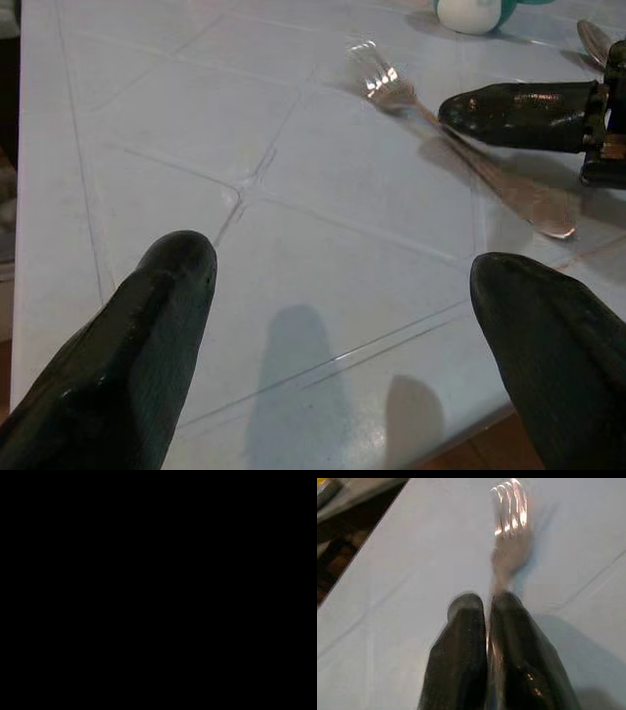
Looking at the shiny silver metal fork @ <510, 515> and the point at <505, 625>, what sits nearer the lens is the point at <505, 625>.
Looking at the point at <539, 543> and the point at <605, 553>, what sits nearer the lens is the point at <605, 553>.
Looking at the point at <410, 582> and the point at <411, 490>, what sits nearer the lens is the point at <410, 582>.
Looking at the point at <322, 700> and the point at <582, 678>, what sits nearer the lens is the point at <582, 678>.
